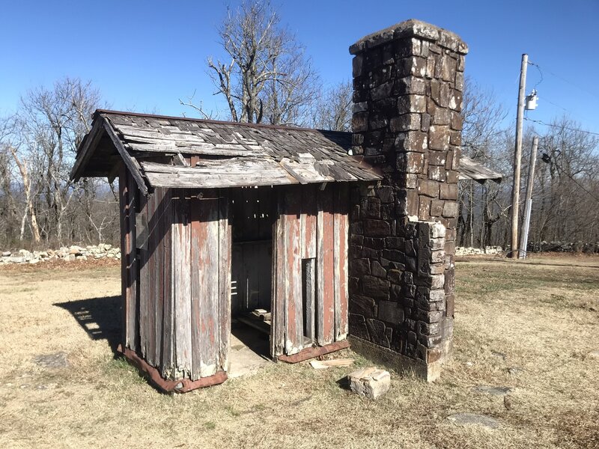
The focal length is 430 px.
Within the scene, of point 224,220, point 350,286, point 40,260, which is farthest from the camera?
point 40,260

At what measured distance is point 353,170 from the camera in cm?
624

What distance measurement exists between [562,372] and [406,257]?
2715 millimetres

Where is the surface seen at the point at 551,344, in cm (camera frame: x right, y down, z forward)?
(418, 199, 716)

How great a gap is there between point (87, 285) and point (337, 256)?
8.45 meters

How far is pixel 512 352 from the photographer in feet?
22.4

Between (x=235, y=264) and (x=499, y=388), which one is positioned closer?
(x=499, y=388)

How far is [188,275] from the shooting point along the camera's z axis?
17.3 feet

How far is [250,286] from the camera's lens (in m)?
8.69

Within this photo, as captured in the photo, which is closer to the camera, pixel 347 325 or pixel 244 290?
pixel 347 325

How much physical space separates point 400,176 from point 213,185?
277 centimetres

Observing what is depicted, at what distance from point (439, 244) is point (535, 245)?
19.4 metres

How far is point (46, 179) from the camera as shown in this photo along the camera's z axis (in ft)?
70.0

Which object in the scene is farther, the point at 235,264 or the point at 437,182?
the point at 235,264

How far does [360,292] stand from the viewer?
21.9ft

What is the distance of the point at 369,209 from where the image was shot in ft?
21.4

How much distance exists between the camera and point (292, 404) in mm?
5141

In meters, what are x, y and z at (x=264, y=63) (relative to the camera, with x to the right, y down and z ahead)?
(-1.88, -8.68, 23.34)

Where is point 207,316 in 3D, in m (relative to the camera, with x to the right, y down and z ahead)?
(-1.16, 1.16, 5.48)

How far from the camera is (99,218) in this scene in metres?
23.7

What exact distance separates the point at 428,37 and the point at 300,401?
5063 mm

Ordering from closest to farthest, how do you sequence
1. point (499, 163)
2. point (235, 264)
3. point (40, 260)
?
point (235, 264), point (40, 260), point (499, 163)

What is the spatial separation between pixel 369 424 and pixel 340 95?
24.0 meters
